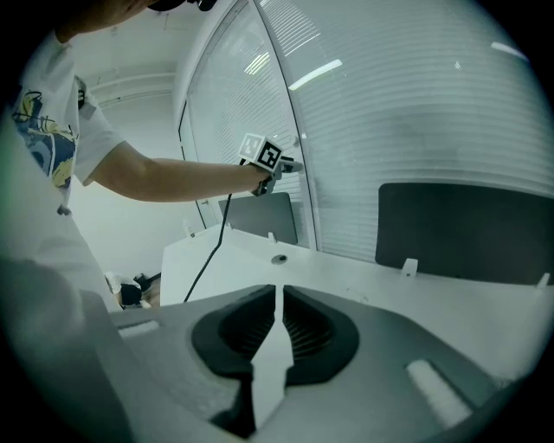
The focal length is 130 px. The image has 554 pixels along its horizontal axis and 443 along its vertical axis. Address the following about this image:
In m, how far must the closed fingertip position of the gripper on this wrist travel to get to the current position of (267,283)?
0.326

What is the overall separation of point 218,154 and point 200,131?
46.0cm

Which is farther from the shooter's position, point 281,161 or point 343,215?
point 343,215

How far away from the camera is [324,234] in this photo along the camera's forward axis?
18.20 inches

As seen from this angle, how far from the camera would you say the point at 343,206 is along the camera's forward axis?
37.7 centimetres

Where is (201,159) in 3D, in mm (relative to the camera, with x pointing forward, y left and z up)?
(1117, 755, 601)

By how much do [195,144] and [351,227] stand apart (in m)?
1.579

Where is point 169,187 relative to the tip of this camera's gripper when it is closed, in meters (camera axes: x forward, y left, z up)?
(0.104, 0.207, 0.118)

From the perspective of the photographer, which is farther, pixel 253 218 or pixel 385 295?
pixel 253 218

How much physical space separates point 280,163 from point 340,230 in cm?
28.3

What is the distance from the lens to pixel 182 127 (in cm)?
142.2

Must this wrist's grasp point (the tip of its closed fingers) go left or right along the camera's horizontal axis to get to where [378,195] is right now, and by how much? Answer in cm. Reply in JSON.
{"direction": "right", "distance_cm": 25.4}

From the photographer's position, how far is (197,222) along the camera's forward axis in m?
2.125

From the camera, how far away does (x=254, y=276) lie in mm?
441

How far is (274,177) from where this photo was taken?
1.103 ft

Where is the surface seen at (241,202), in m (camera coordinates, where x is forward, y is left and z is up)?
(0.763, 0.219, 0.110)

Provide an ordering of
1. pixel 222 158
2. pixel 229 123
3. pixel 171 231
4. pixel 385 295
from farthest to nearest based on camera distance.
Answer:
pixel 171 231 → pixel 222 158 → pixel 229 123 → pixel 385 295

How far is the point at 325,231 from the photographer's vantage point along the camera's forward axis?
45.1cm

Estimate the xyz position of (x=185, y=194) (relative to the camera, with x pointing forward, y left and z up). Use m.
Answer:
(0.239, 0.193, 0.055)

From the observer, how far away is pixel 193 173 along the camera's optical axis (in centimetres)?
23.1

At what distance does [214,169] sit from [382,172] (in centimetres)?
40.3

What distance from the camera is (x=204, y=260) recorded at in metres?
0.610

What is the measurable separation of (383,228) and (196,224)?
2.514m

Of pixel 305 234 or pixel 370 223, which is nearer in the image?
pixel 370 223

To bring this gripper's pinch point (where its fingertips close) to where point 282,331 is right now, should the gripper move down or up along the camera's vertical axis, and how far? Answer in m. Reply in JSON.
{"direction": "down", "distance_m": 0.193}

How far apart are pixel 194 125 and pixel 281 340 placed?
1.710 meters

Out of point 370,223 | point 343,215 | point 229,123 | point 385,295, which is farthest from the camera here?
point 229,123
